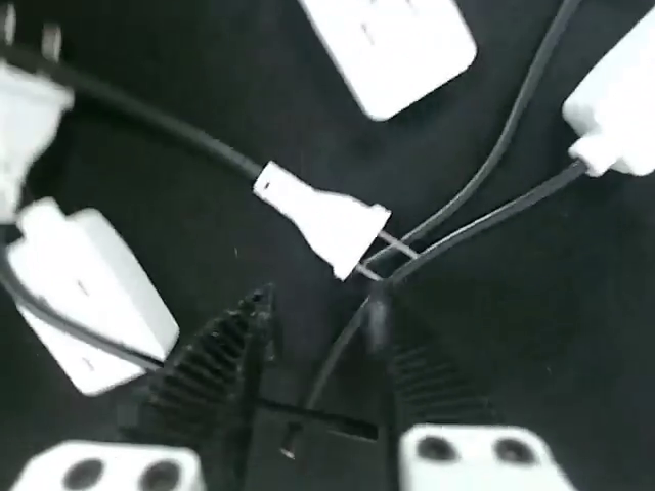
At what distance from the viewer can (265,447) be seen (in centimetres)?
17.6

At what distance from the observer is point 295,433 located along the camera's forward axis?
0.571 feet

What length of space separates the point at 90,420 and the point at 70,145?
3.85 inches

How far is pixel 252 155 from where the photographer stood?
5.68 inches

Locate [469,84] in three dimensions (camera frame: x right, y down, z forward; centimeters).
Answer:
(4.5, -4.7, 14.3)

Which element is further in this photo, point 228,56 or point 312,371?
point 312,371

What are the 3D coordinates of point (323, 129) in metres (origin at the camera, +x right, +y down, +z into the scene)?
(0.001, -0.034, 0.143)

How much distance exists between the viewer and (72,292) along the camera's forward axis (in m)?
0.14

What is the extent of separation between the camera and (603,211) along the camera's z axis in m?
0.16

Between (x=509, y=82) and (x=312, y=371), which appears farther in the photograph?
(x=312, y=371)

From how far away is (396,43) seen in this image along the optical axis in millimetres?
118

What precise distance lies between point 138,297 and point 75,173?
42 millimetres

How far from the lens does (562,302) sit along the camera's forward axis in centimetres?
16.7

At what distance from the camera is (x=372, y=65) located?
0.12 meters

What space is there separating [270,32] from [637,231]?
138 mm

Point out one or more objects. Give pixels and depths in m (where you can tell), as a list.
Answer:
- white sockets (394,42): 0.118 m
- black cable (340,349)

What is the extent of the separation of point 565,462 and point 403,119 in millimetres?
154
